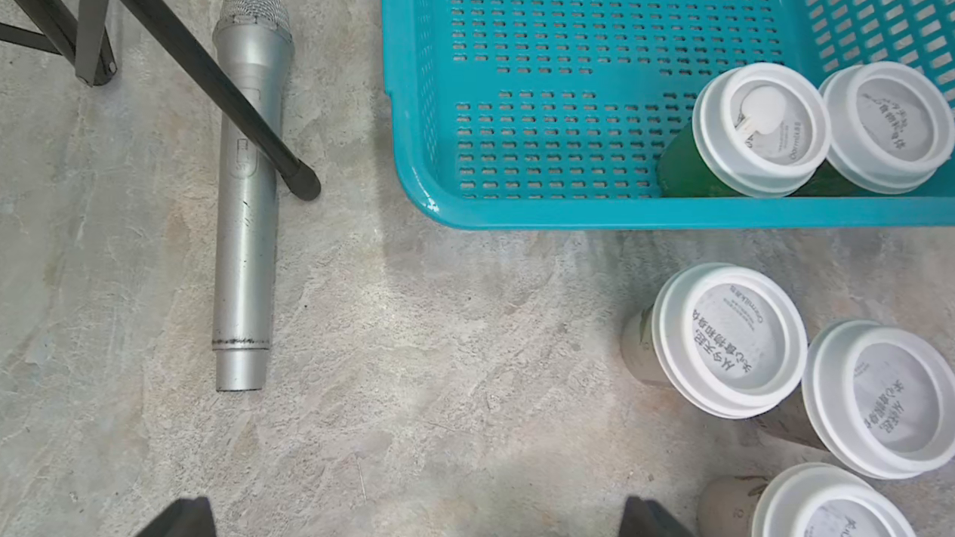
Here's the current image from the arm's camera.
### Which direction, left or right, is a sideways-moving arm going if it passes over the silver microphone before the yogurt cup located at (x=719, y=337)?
right

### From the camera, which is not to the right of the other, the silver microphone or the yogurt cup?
the silver microphone

